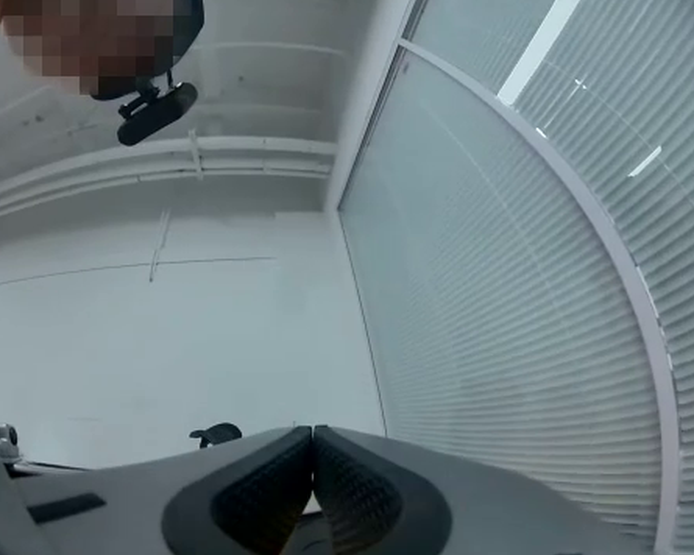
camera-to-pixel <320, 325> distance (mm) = 1537
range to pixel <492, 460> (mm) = 515
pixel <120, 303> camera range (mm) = 1167
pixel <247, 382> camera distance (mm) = 1195
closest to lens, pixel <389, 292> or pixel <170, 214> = pixel <389, 292>
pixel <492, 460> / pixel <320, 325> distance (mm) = 1205
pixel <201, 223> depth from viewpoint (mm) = 1708
